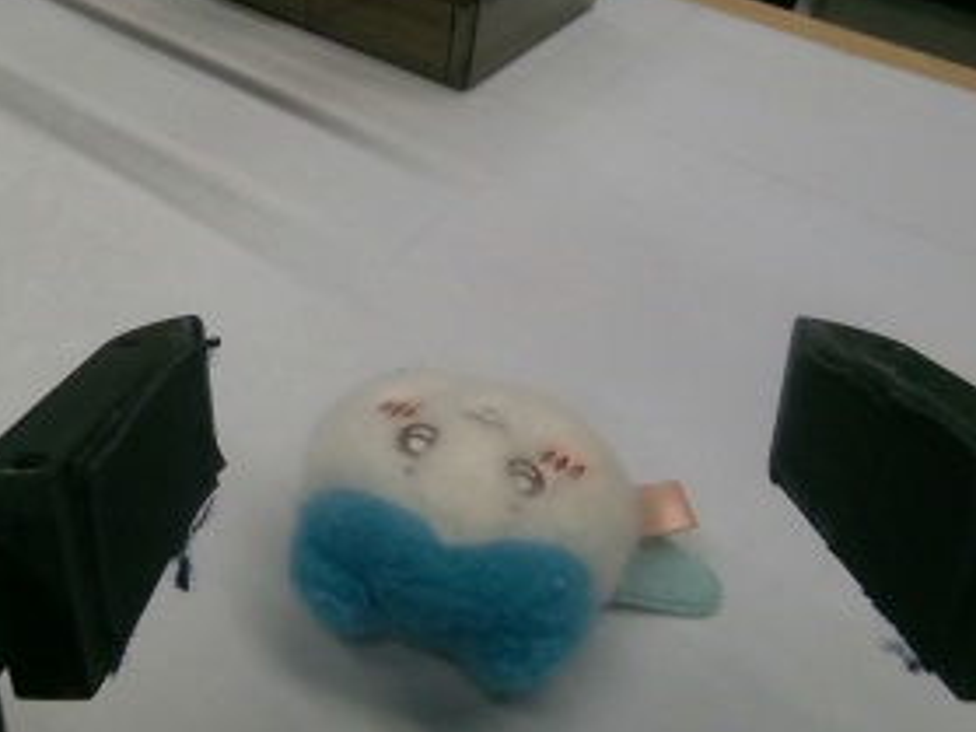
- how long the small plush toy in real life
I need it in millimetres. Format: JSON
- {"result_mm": 88}
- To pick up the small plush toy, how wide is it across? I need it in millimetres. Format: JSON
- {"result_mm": 52}
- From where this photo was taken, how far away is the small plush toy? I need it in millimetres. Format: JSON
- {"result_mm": 135}
